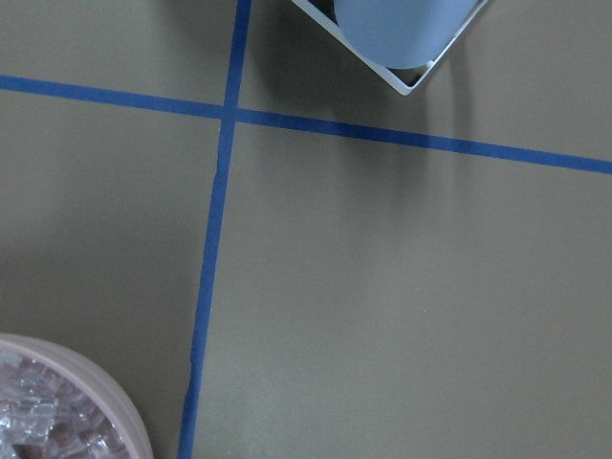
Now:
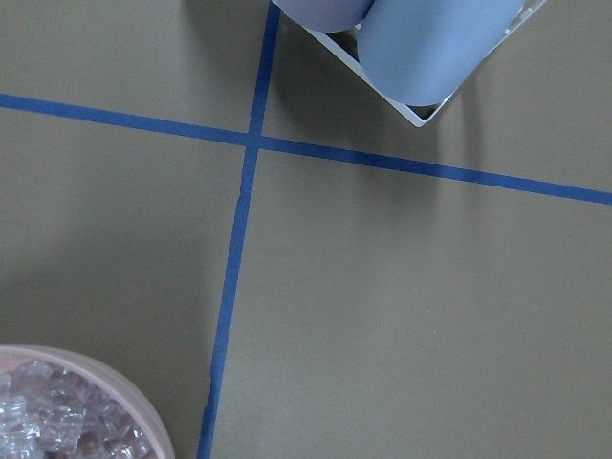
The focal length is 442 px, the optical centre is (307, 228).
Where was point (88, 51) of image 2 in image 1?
[50, 21]
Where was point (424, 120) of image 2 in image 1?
[410, 88]
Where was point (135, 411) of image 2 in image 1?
[100, 400]
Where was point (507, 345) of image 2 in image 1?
[501, 323]
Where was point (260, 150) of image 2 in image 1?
[237, 123]
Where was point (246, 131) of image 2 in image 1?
[221, 103]
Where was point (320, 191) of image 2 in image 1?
[302, 166]
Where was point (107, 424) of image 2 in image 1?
[80, 414]
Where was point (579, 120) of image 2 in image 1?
[575, 84]
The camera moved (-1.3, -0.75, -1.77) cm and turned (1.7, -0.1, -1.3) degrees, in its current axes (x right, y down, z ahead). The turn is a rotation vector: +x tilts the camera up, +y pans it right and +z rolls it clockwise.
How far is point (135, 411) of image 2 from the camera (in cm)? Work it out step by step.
Match in image 1: (100, 400)
Lens distortion: small
With the camera's turn undone = (100, 400) rotated by (-1.7, 0.1, 1.3) degrees = (94, 410)
Disparity in x = 94 - 135 = -41 px
Pixels from centre = 94 - 307 = -213 px
Depth = (focal length * move right - pixels from centre * move ahead) / disparity = (442 * (-1.3) - (-213) * (-1.77)) / (-41) = (-574.6 - 377.01) / (-41) = -951.61 / (-41) = 23.2 cm
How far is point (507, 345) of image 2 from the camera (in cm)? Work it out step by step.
Match in image 1: (501, 323)
Lens distortion: small
With the camera's turn undone = (501, 323) rotated by (-1.7, 0.1, 1.3) degrees = (501, 341)
Disparity in x = 501 - 507 = -6 px, too small to triangulate
Depth ≈ 35.5 cm
